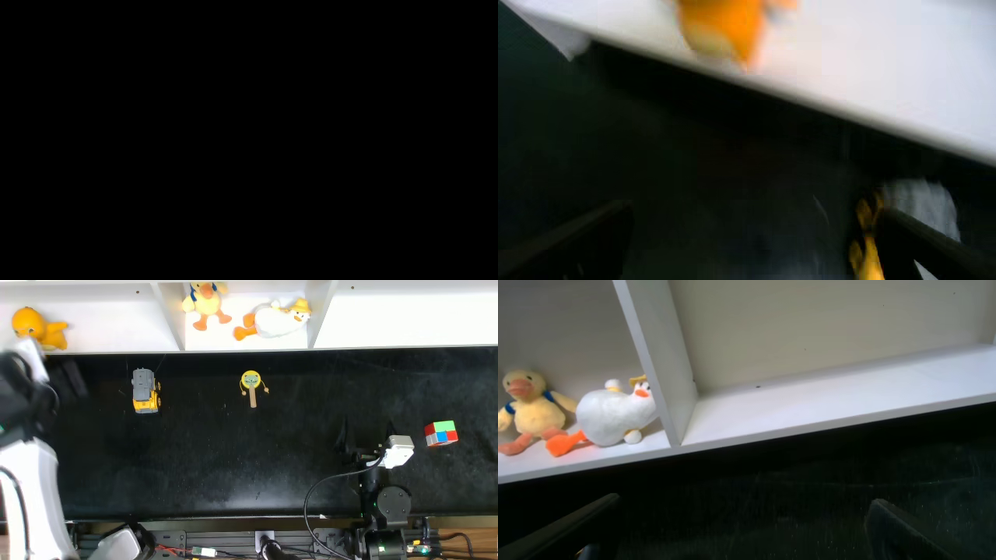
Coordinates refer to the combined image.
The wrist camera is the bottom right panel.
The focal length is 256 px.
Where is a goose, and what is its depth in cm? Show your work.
Pixel: (614, 416)
Edges: (595, 390), (603, 446)
Apparent size = √((603 - 595)² + (446 - 390)²) = 57 px
True size ≈ 7.4 cm
Depth = focal length × true size / apparent size = 256 × 7.4 / 57 = 33.2 cm
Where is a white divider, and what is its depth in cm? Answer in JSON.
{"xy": [657, 358], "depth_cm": 29.3}
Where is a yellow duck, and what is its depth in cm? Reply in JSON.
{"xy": [530, 404], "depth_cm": 38.7}
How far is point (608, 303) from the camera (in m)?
0.379
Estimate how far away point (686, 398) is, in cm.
38.5
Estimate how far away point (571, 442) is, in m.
0.351
